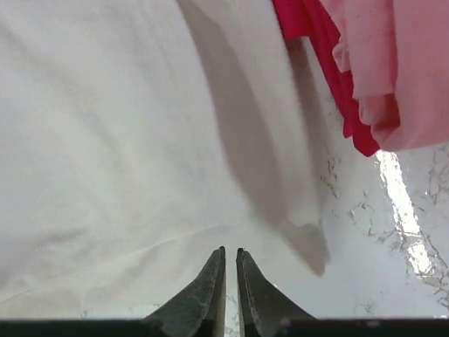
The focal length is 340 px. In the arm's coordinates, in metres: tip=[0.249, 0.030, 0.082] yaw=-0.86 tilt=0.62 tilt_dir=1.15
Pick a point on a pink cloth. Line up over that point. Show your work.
Pink cloth: at (431, 63)
Spot straight below the gripper: (264, 210)
Offset right in the image ≈ 0.063 m
Offset up in the image ≈ 0.075 m
Image right, in the arm's axes = (cos(yaw), sin(yaw)) = (cos(-0.86), sin(-0.86)) = (0.652, -0.758)
Image up, in the arm's axes = (-sin(yaw), cos(yaw)) = (0.758, 0.652)
Move = offset right × image right + offset up × image up = 0.063 × (0.652, -0.758) + 0.075 × (0.758, 0.652) = (0.098, 0.001) m
Target = tip + move = (0.249, 0.030) + (0.098, 0.001) = (0.347, 0.031) m
Distance to move = √(0.098² + 0.001²) = 0.098 m
Lined up before the move (within 0.02 m)? 0.098 ≥ 0.02, so no
